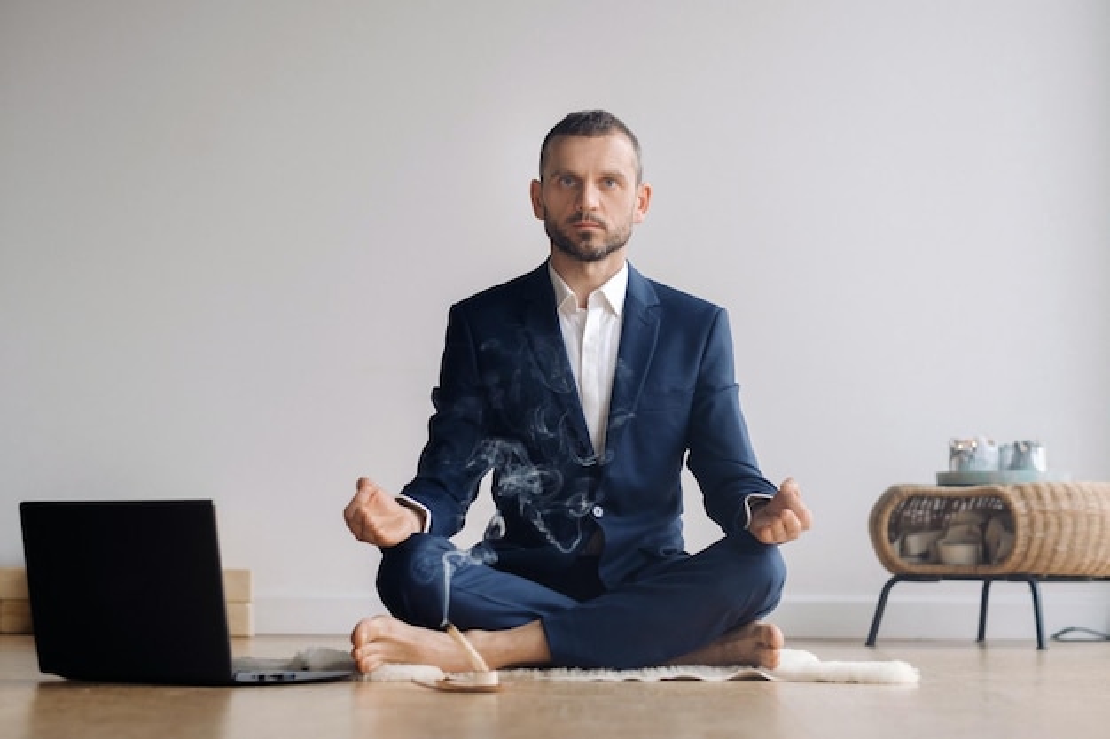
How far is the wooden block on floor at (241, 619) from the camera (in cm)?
417.2
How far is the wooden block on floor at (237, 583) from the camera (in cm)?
421.1
